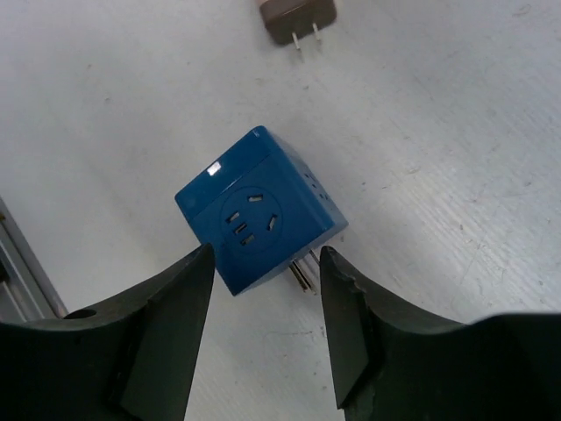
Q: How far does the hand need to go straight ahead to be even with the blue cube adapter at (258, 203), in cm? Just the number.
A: 2.0
